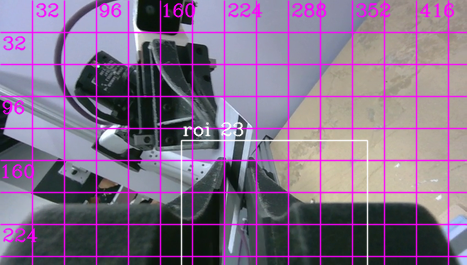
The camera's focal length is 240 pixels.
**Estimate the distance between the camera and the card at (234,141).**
Roughly 0.136 metres from the viewpoint.

